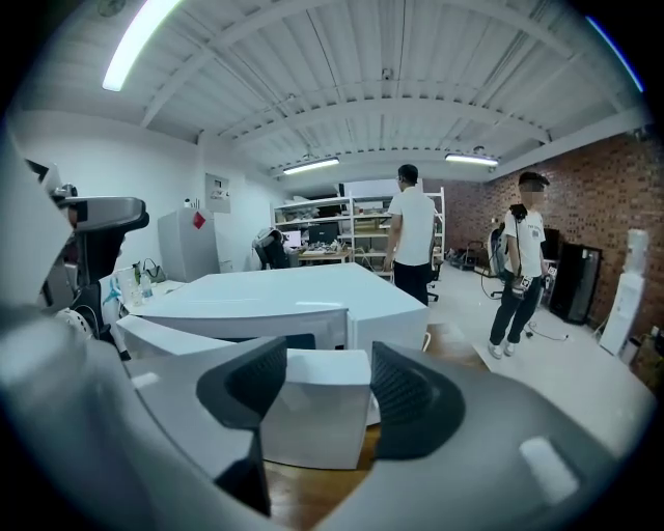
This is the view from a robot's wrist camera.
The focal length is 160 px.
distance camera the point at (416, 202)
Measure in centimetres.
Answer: I'd estimate 113.5 centimetres.
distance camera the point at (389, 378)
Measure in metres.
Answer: 0.075 metres or so.
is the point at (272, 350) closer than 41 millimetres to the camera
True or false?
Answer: False.
